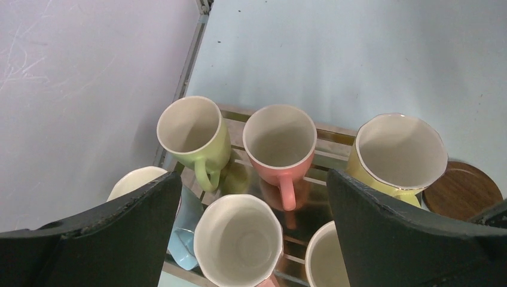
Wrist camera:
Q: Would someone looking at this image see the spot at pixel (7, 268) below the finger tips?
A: Yes
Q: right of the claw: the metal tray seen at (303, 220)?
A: Yes
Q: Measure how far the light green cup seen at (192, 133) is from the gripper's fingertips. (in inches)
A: 9.6 in
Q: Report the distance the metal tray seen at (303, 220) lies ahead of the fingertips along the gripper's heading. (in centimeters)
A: 5.9 cm
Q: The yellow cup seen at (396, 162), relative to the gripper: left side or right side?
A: Right
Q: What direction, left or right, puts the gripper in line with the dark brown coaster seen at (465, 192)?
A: Right
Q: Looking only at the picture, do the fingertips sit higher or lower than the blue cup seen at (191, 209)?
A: Higher
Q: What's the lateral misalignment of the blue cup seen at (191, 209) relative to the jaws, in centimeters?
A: Left by 6.8 cm
